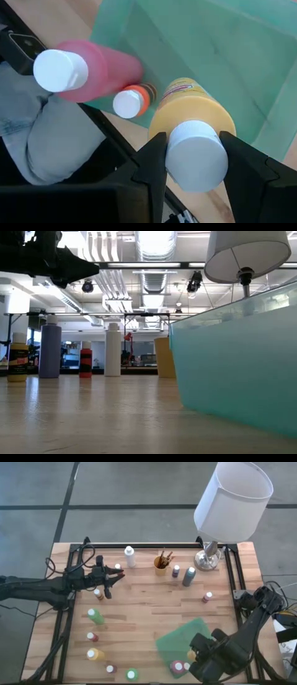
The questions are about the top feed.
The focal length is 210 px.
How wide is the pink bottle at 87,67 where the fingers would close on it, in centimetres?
4.7 centimetres
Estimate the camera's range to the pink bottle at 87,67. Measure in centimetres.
14.8 centimetres
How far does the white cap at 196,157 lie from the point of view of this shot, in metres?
0.086 metres
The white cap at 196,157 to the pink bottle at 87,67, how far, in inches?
4.2 inches
